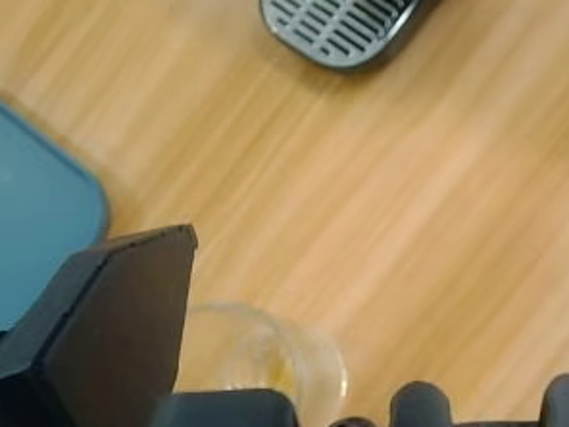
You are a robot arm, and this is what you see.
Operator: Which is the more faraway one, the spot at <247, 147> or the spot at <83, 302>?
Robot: The spot at <247, 147>.
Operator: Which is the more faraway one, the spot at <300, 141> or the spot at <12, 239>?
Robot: The spot at <12, 239>.
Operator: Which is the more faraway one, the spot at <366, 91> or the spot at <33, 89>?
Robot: The spot at <33, 89>.
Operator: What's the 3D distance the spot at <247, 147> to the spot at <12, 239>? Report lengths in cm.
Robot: Approx. 15.3 centimeters.
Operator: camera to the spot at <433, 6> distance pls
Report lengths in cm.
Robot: Approx. 32.1 centimeters.
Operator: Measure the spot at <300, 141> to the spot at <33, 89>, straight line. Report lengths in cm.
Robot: Approx. 17.9 centimeters.
